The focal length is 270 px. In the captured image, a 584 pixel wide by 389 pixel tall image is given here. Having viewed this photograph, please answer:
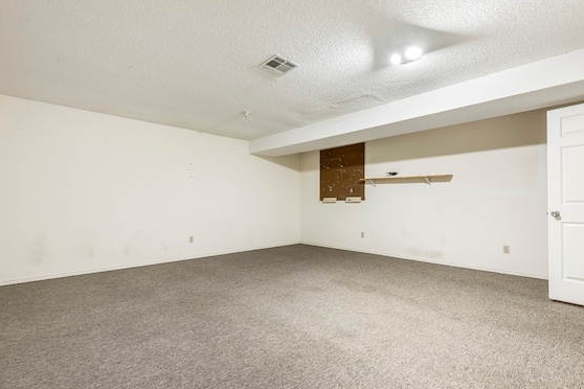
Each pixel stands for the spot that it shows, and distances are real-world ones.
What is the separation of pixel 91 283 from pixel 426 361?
12.8 feet

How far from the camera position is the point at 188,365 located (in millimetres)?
1685

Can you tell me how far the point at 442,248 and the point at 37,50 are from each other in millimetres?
5699

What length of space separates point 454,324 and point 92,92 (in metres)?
4.68

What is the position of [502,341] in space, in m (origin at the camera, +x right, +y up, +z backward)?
(1.59, -1.11, -1.95)

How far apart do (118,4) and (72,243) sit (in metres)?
3.47

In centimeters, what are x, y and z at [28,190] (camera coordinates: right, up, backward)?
(-351, 4, -357)

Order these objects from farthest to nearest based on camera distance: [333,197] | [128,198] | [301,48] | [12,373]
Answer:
1. [333,197]
2. [128,198]
3. [301,48]
4. [12,373]

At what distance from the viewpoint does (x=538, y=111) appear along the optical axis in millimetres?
3667

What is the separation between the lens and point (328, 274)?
388cm

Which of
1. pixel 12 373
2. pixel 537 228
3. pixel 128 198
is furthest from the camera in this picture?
pixel 128 198

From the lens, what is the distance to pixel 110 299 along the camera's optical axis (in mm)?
2881

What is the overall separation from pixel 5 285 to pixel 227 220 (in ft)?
10.7

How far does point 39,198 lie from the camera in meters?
3.64

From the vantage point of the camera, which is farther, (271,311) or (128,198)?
(128,198)

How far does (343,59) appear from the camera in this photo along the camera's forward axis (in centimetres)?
255

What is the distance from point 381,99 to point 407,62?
0.97 meters

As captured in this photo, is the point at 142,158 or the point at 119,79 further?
the point at 142,158

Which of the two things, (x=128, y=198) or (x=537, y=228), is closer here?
(x=537, y=228)

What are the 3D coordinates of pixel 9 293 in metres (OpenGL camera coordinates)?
(-3.27, -1.15, -3.07)

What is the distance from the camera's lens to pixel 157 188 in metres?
4.71

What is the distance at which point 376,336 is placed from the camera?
205 cm

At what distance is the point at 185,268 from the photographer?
4.30 meters
